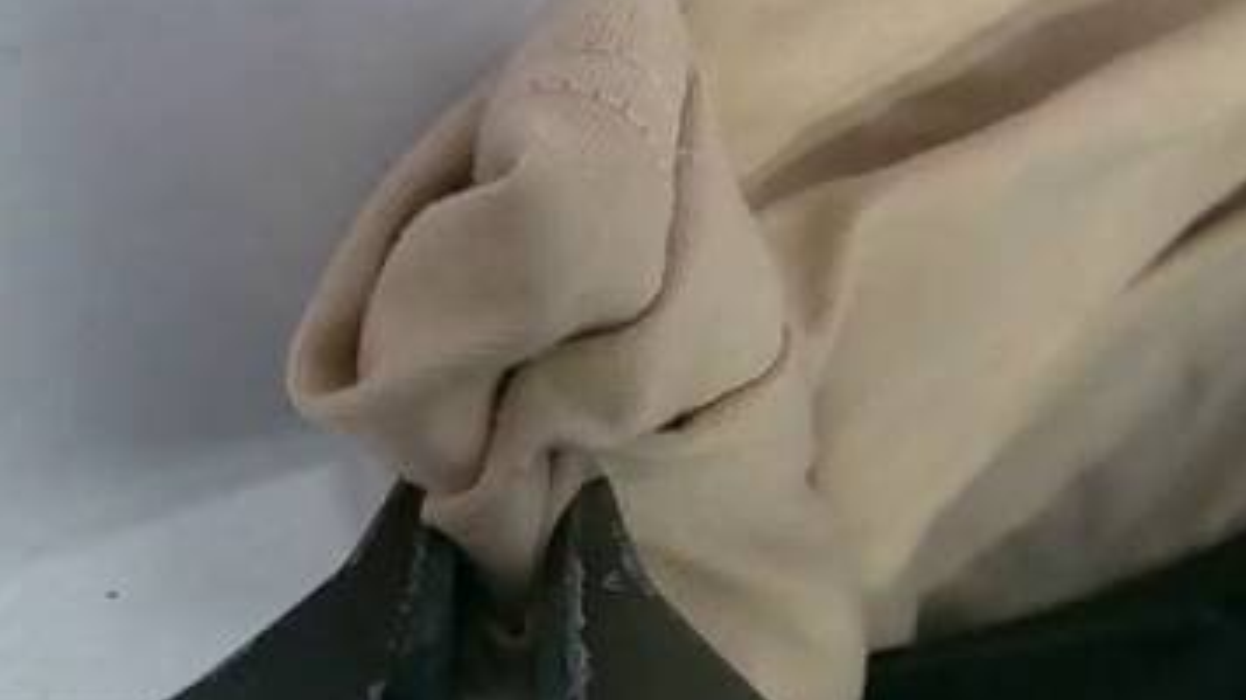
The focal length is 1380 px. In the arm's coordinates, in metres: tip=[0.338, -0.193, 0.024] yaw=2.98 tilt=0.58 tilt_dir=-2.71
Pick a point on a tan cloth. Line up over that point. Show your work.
Tan cloth: pixel (1107, 155)
Going straight down, the gripper lands at: (468, 425)
Offset right in the image ≈ 0.085 m
Offset up in the image ≈ 0.021 m
Image right, in the arm's axes = (cos(yaw), sin(yaw)) = (cos(2.98), sin(2.98)) = (-0.987, 0.161)
Image up, in the arm's axes = (-sin(yaw), cos(yaw)) = (-0.161, -0.987)
Move = offset right × image right + offset up × image up = 0.085 × (-0.987, 0.161) + 0.021 × (-0.161, -0.987) = (-0.087, -0.007) m
Target = tip + move = (0.338, -0.193) + (-0.087, -0.007) = (0.251, -0.200) m
Distance to move = √((-0.087)² + (-0.007)²) = 0.087 m
Lined up before moving (within 0.02 m)? 0.087 ≥ 0.02, so no
